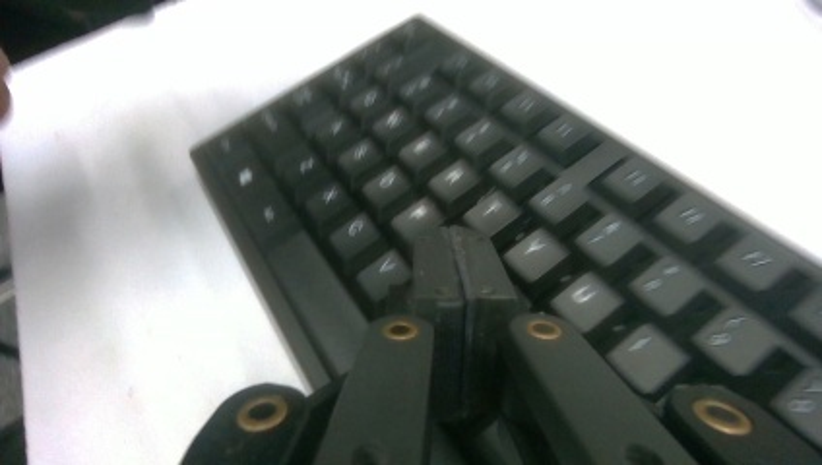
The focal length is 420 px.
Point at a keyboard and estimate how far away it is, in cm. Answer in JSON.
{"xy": [415, 142], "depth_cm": 15.5}
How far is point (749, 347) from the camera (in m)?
0.10
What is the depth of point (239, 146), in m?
0.17
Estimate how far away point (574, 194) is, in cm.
13.0
